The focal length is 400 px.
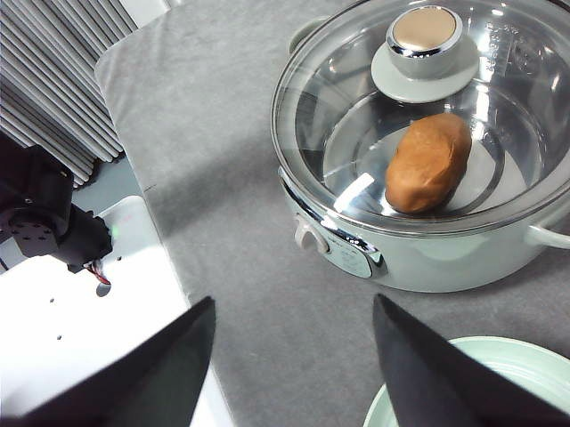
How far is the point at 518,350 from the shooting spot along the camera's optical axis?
0.308m

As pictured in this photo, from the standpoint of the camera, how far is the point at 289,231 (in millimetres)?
434

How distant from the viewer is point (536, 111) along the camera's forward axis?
330 millimetres

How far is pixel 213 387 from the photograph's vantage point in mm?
381

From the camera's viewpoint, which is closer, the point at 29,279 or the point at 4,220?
the point at 4,220

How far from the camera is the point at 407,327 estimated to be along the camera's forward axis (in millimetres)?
102

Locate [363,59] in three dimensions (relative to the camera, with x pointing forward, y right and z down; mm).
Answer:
(386, 68, -147)

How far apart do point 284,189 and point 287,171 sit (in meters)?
0.025

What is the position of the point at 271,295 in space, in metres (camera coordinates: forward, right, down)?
(0.407, -0.022, 0.084)

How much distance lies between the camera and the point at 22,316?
1.572ft

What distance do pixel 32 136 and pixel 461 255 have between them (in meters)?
1.529

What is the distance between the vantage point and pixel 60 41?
4.055 feet

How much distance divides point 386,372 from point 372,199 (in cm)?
28.2

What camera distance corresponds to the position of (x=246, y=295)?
1.358 feet

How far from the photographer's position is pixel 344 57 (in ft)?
1.245

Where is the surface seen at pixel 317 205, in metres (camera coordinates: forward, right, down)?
(0.292, 0.018, -0.005)

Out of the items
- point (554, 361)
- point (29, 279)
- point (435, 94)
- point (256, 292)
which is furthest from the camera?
point (29, 279)

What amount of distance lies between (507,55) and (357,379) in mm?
301

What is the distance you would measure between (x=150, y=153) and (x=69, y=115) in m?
1.078

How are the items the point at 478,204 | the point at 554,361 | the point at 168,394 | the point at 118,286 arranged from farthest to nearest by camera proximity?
1. the point at 118,286
2. the point at 478,204
3. the point at 554,361
4. the point at 168,394

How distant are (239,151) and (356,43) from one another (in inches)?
7.85

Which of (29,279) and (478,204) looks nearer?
(478,204)

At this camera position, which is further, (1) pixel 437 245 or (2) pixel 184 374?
(1) pixel 437 245
